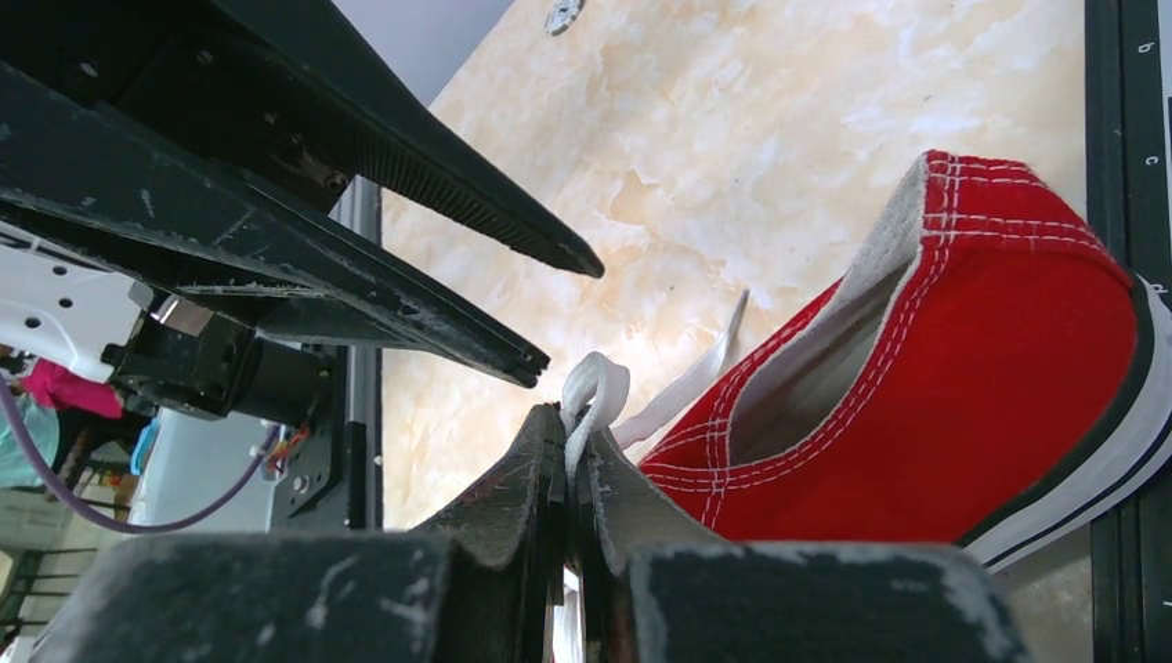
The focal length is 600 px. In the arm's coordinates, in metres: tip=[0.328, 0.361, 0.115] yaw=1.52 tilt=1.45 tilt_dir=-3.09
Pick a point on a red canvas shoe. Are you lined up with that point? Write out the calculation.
Red canvas shoe: pixel (941, 413)
Where the gripper would land if it went straight down: (570, 417)
Offset right in the image: about 0.075 m
Offset up in the image: about -0.008 m
Image right, in the arm's axes = (cos(yaw), sin(yaw)) = (cos(1.52), sin(1.52)) = (0.051, 0.999)
Image up, in the arm's axes = (-sin(yaw), cos(yaw)) = (-0.999, 0.051)
Move = offset right * image right + offset up * image up = 0.075 * (0.051, 0.999) + (-0.008) * (-0.999, 0.051) = (0.012, 0.075) m
Target = tip + move = (0.328, 0.361) + (0.012, 0.075) = (0.340, 0.436) m
Distance to move = sqrt(0.012^2 + 0.075^2) = 0.076 m
Lined up (within 0.02 m)? 0.076 >= 0.02, so no
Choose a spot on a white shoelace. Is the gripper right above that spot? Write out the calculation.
White shoelace: pixel (596, 387)
Where the gripper would land if it went straight down: (570, 417)
Offset right in the image: about 0.025 m
Offset up in the image: about -0.008 m, after correcting for the viewing angle (in raw pixels, the point is above the landing spot)
Image right, in the arm's axes = (cos(yaw), sin(yaw)) = (cos(1.52), sin(1.52)) = (0.051, 0.999)
Image up, in the arm's axes = (-sin(yaw), cos(yaw)) = (-0.999, 0.051)
Move = offset right * image right + offset up * image up = 0.025 * (0.051, 0.999) + (-0.008) * (-0.999, 0.051) = (0.009, 0.025) m
Target = tip + move = (0.328, 0.361) + (0.009, 0.025) = (0.337, 0.386) m
Distance to move = sqrt(0.009^2 + 0.025^2) = 0.027 m
Lined up (within 0.02 m)? 0.027 >= 0.02, so no
